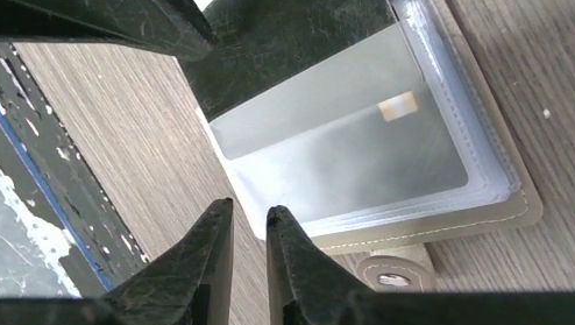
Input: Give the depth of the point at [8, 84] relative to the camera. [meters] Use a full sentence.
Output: The point at [8, 84] appears at a camera distance of 0.291 m.
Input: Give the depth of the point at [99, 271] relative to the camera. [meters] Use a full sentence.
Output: The point at [99, 271] appears at a camera distance of 0.329 m.
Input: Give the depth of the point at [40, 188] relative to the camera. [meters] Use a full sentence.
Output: The point at [40, 188] appears at a camera distance of 0.319 m.
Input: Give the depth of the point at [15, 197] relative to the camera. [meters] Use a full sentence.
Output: The point at [15, 197] appears at a camera distance of 0.351 m.
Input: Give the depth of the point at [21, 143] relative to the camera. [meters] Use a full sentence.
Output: The point at [21, 143] appears at a camera distance of 0.315 m.
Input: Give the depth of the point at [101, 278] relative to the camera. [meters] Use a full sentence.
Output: The point at [101, 278] appears at a camera distance of 0.329 m.
